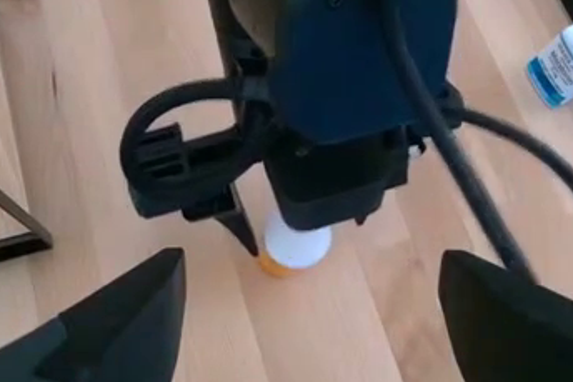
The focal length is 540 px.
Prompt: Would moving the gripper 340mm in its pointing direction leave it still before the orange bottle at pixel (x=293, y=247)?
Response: No.

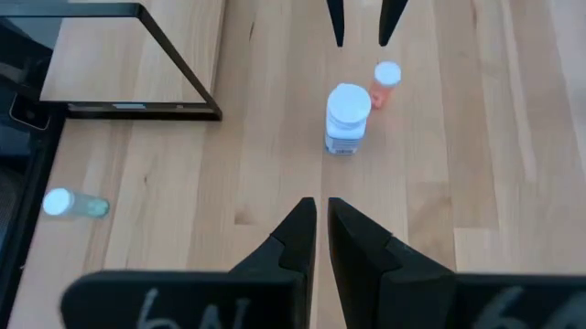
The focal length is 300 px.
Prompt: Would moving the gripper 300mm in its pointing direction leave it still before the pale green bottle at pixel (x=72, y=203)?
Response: No.

